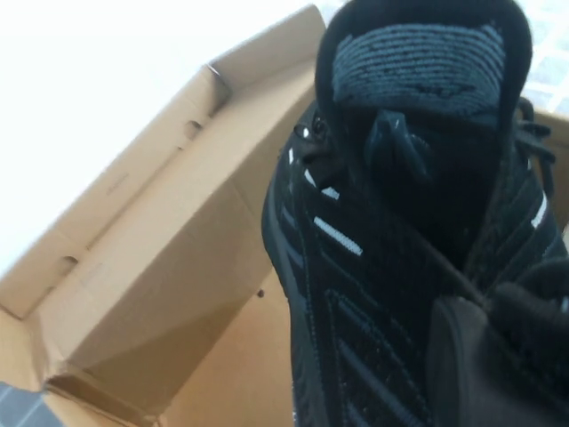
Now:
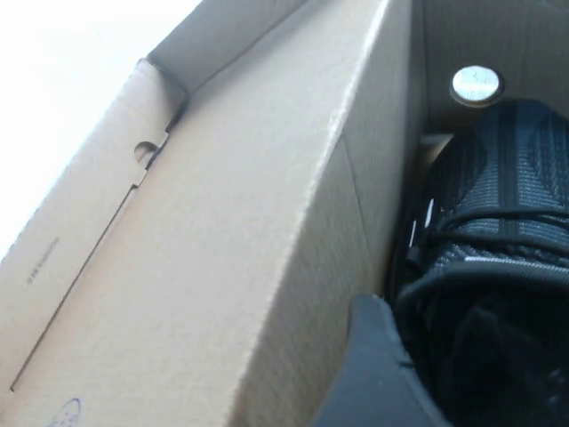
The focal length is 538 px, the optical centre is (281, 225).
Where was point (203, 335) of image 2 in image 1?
[146, 252]
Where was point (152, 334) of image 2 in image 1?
[136, 244]
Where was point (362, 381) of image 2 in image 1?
on the gripper
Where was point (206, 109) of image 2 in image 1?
[226, 113]
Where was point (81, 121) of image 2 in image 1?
[155, 103]
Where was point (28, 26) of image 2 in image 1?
[129, 48]
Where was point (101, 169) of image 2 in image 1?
[161, 135]
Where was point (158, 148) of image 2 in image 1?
[201, 126]
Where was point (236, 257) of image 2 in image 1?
[173, 221]
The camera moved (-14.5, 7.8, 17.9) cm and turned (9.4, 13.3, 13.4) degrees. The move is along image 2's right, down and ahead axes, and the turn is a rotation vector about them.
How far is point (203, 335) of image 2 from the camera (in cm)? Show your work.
Same point in image 1: (146, 252)
Lens distortion: small
With the camera's turn undone = (146, 252) rotated by (-9.4, -13.3, -13.4) degrees = (20, 399)
Shift in x = 20 - 203 = -183 px
Pixels from centre = 20 - 281 = -261 px
Depth = (focal length × move right - pixels from centre × move ahead) / shift = (538 × (-14.5) - (-261) × 17.9) / (-183) = (-7801 - (-4671.9)) / (-183) = -3129.1 / (-183) = 17.1 cm
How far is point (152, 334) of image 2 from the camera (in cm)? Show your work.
Same point in image 1: (136, 244)
Lens distortion: small
With the camera's turn undone = (136, 244) rotated by (-9.4, -13.3, -13.4) degrees = (6, 393)
Shift in x = 6 - 152 = -146 px
Pixels from centre = 6 - 281 = -275 px
Depth = (focal length × move right - pixels from centre × move ahead) / shift = (538 × (-14.5) - (-275) × 17.9) / (-146) = (-7801 - (-4922.5)) / (-146) = -2878.5 / (-146) = 19.7 cm
